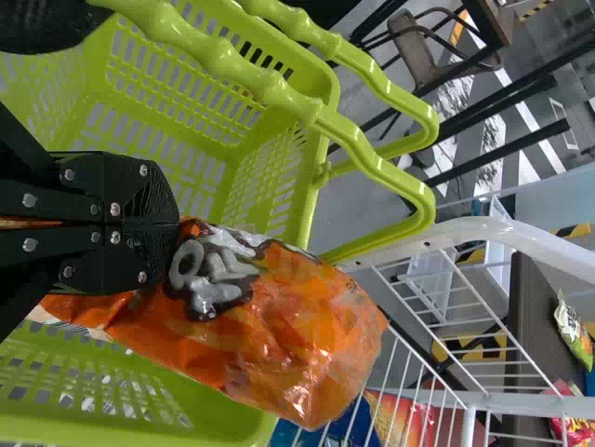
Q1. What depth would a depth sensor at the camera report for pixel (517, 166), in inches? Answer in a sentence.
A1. It's roughly 154.2 inches from the lens.

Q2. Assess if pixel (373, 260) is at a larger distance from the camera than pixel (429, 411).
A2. nope

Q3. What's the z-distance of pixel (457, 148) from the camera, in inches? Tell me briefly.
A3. Roughly 120.5 inches from the viewpoint.

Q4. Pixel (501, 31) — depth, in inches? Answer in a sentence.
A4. The camera is 45.9 inches from pixel (501, 31).

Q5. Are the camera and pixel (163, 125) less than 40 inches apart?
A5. yep

